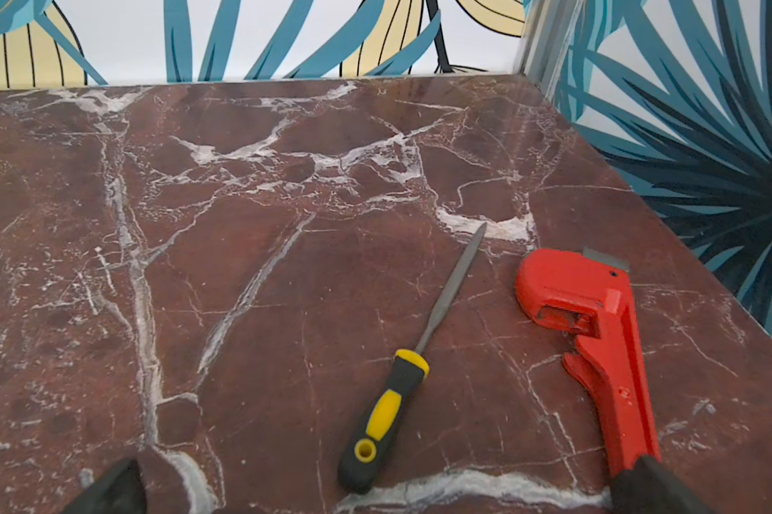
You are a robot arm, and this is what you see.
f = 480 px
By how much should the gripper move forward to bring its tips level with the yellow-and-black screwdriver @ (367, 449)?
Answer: 2.7 inches.
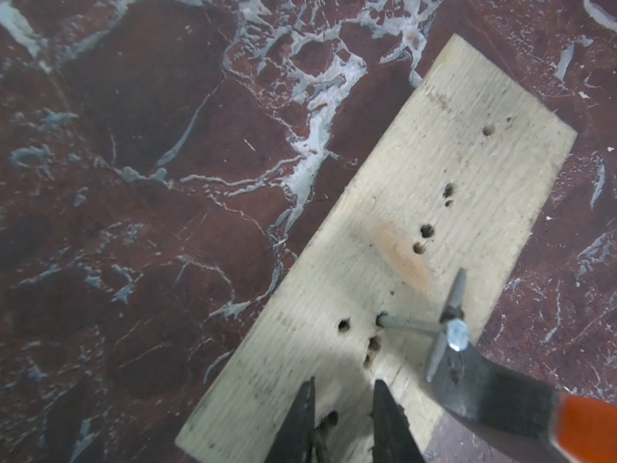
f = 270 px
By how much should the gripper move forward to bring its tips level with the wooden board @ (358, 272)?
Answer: 1.1 inches.
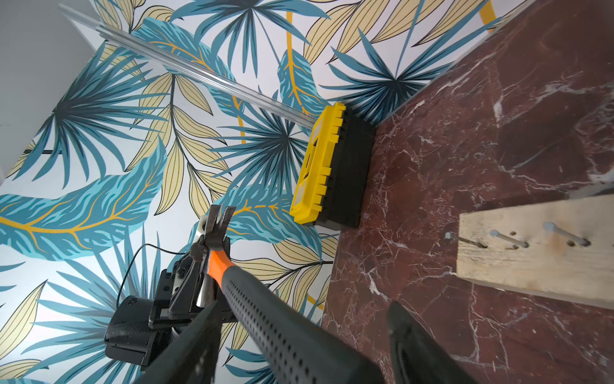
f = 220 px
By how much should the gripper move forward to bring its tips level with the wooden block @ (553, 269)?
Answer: 3.3 inches.
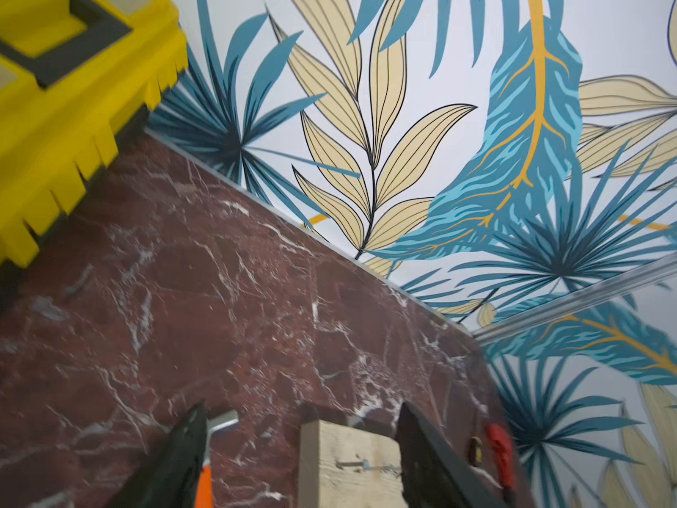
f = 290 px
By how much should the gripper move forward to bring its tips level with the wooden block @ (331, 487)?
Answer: 4.3 inches.
